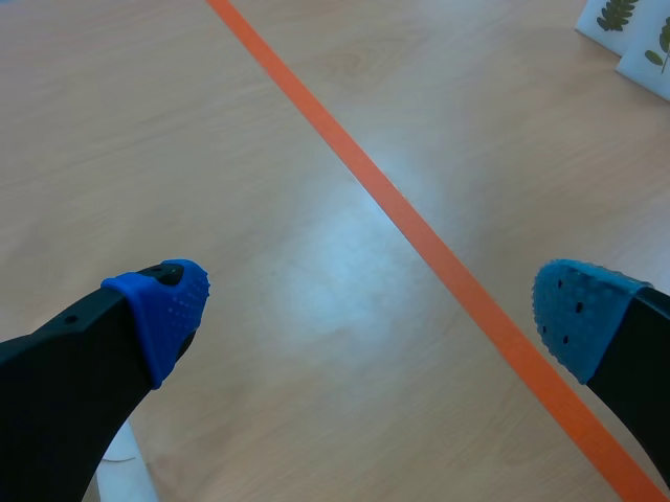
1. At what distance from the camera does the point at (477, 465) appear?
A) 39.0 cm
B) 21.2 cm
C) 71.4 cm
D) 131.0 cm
B) 21.2 cm
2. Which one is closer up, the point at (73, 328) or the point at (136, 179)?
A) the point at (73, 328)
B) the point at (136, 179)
A) the point at (73, 328)
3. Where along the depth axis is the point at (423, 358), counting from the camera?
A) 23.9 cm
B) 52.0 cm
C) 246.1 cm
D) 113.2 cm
A) 23.9 cm
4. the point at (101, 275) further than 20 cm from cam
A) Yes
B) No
A) Yes
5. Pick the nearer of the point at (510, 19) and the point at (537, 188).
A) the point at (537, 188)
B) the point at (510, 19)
A) the point at (537, 188)
